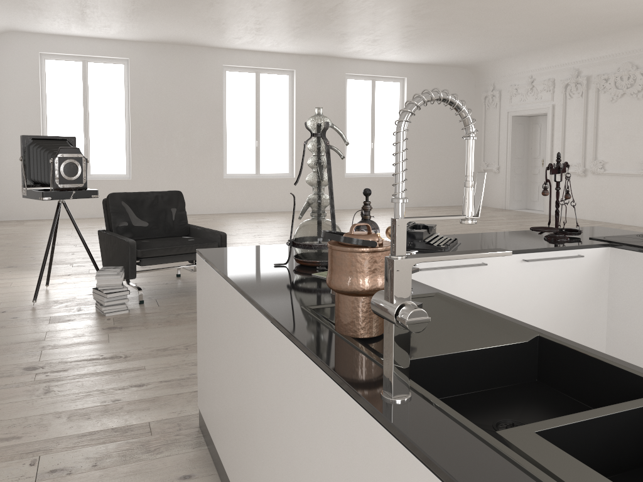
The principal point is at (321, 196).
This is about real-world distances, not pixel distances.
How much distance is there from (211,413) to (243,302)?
0.84 meters

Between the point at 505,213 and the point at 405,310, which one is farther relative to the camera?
the point at 505,213

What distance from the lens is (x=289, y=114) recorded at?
13.7 meters

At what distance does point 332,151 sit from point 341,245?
12.7 metres

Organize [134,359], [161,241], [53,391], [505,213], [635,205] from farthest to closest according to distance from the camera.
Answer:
[505,213]
[635,205]
[161,241]
[134,359]
[53,391]

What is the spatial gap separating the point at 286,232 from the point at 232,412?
25.5 ft

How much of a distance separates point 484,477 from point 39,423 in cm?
267

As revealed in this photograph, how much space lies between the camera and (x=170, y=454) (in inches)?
97.9

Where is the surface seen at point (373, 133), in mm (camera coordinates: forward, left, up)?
(14583, -1377, 1663)

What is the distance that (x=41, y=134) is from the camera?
1150cm

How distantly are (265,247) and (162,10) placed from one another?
26.0 ft

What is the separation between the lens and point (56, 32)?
36.8ft

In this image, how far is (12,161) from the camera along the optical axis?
11.3m

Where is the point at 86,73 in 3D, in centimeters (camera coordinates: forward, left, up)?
(1187, 502, 263)

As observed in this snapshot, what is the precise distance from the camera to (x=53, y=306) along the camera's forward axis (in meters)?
4.91

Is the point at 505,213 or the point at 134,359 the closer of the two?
the point at 134,359

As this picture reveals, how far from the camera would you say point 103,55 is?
466 inches

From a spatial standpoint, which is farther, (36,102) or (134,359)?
(36,102)

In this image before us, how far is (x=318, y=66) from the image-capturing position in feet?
45.0

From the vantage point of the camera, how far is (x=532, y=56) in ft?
43.4

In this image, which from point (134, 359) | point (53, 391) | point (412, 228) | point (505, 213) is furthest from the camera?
point (505, 213)

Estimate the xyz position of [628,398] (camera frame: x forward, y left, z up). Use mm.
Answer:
(1170, -647, -425)

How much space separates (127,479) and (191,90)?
1112cm
